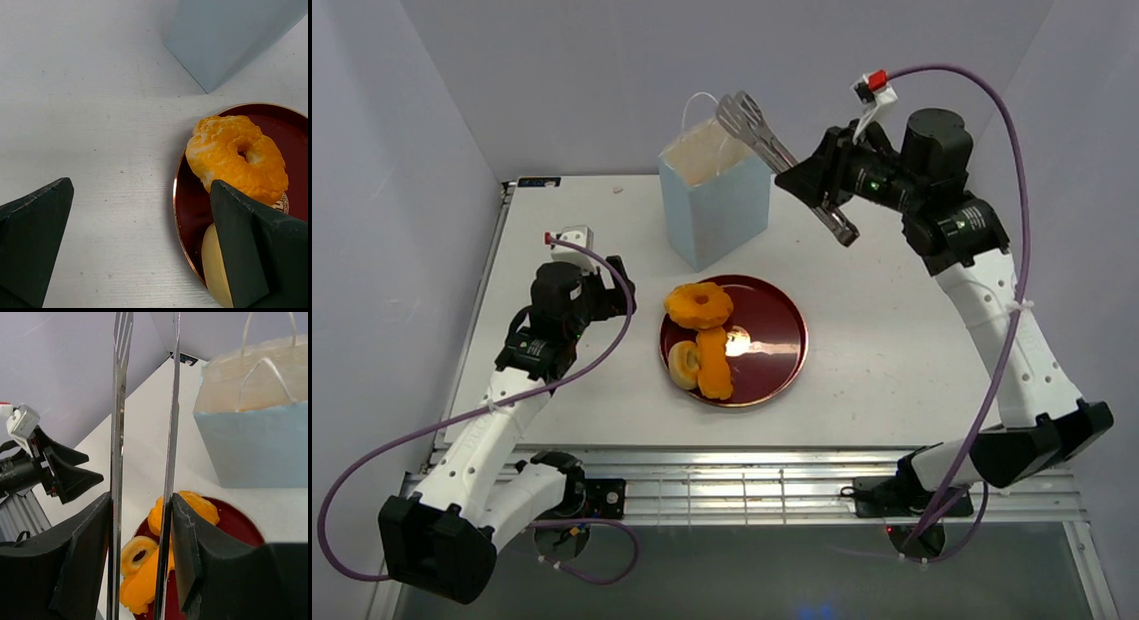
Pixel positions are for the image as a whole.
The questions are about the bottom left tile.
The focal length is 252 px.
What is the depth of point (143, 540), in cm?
53.4
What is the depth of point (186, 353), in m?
0.868
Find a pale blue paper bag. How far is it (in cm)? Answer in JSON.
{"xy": [280, 440], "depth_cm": 38.7}
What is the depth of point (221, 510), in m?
0.554
